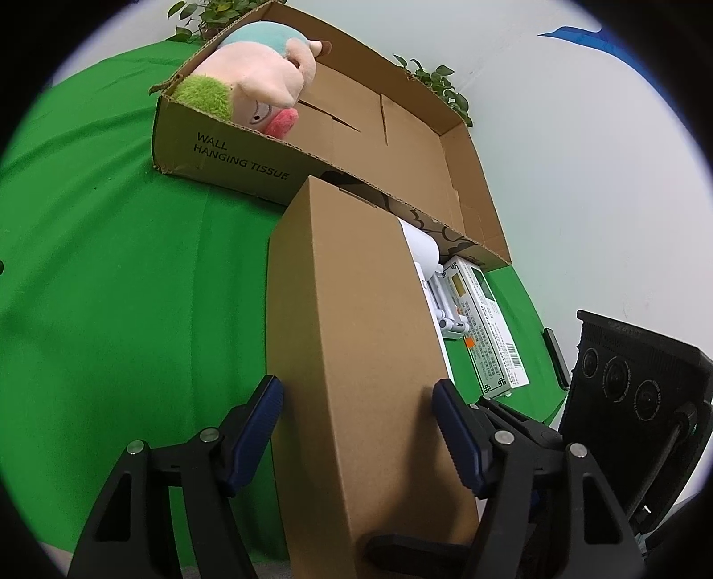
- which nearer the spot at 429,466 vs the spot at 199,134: the spot at 429,466
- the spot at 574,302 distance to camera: 57.5 centimeters
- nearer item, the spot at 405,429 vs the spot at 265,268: the spot at 405,429
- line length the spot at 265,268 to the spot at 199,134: 11.3 centimeters
